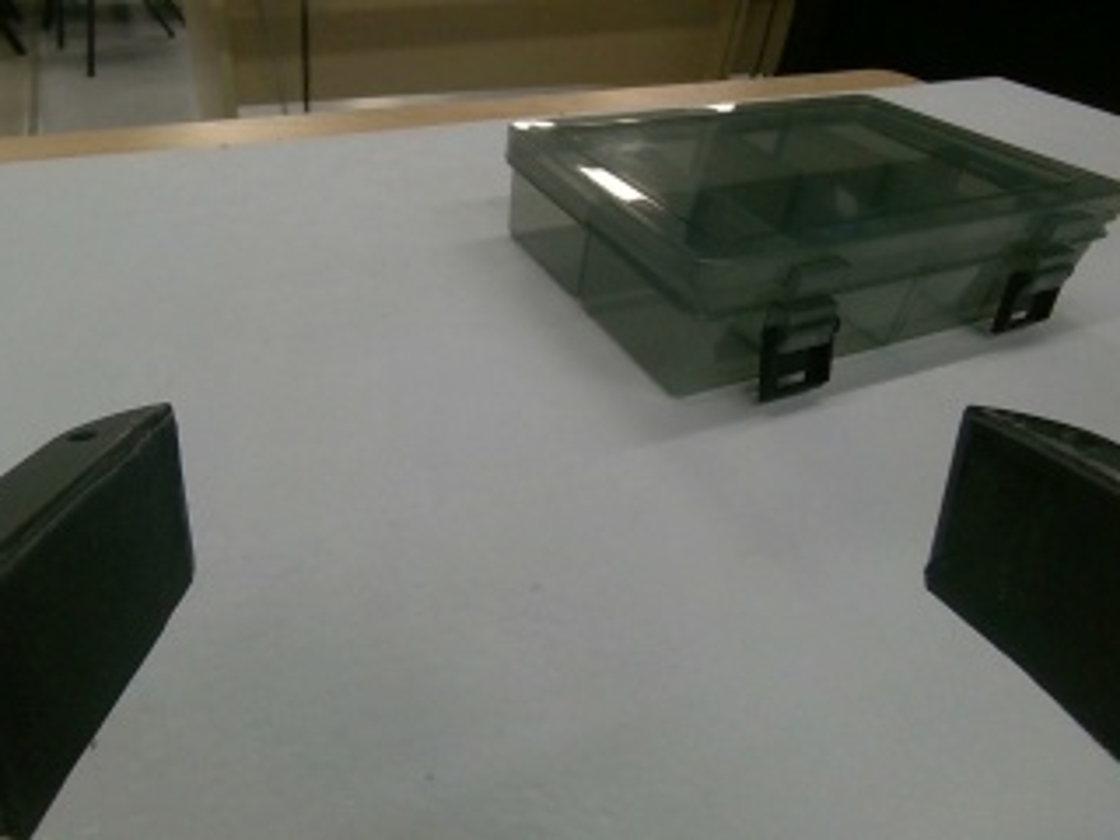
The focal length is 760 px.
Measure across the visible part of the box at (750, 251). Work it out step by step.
Actual size ≈ 20.6 cm
Opposite edges: (546, 267), (1105, 224)
Size in the image = sqrt((1105 - 546)^2 + (267 - 224)^2) = 561 px
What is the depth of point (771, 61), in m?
1.807
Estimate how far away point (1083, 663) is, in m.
0.069
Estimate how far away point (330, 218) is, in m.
0.337
